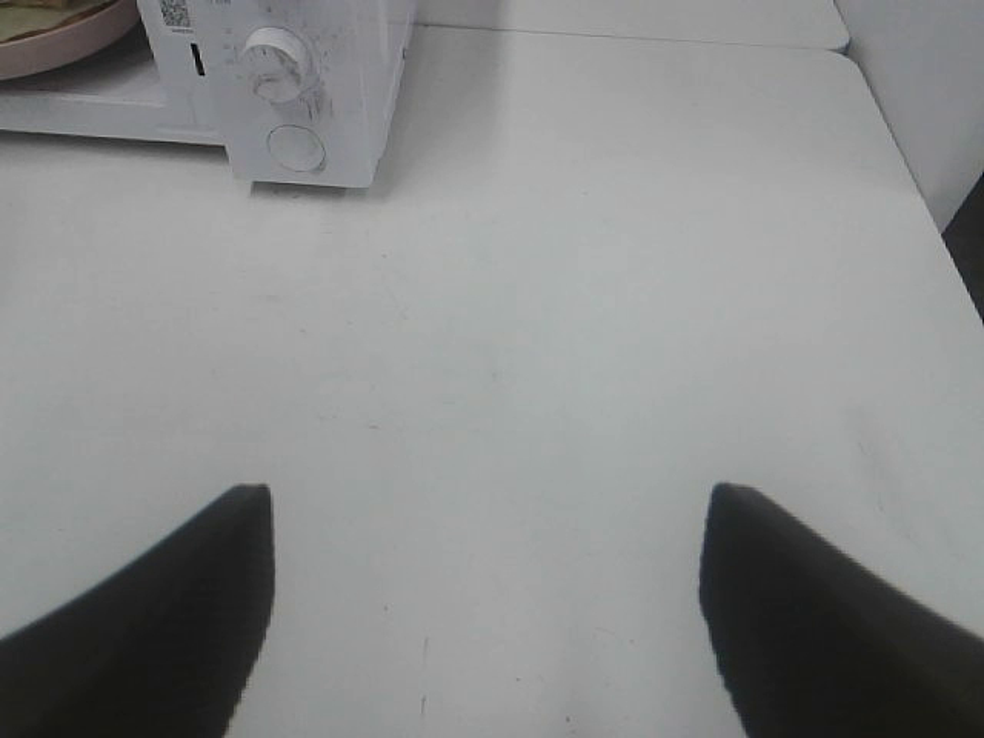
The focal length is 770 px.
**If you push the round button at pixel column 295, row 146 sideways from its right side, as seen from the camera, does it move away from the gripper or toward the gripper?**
away from the gripper

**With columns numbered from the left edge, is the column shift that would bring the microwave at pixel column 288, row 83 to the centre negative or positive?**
positive

